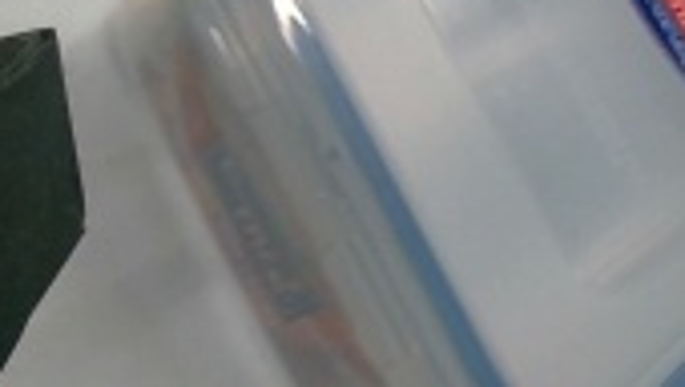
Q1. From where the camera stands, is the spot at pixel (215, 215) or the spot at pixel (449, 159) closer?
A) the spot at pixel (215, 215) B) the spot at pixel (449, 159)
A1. B) the spot at pixel (449, 159)

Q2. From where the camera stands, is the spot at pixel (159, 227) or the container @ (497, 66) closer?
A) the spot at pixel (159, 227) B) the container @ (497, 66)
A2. B) the container @ (497, 66)

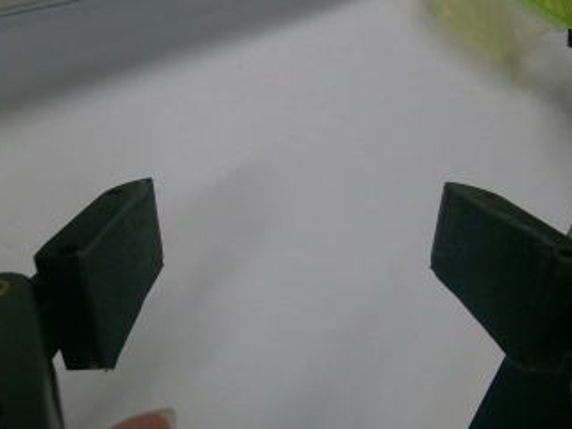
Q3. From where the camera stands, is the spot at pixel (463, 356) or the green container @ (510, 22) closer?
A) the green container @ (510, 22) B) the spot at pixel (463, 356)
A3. B) the spot at pixel (463, 356)

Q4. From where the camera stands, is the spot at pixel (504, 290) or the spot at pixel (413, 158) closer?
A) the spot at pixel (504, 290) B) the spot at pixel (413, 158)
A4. A) the spot at pixel (504, 290)

